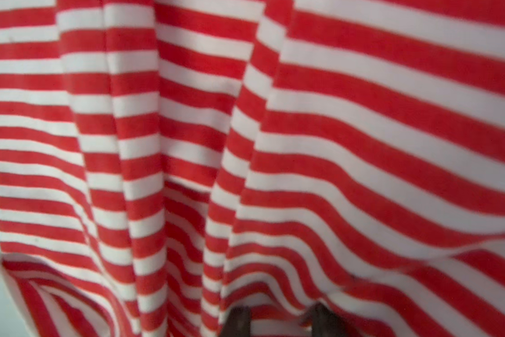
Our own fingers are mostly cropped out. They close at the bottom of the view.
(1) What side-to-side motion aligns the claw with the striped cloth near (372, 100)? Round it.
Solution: I'd say 2 centimeters right.
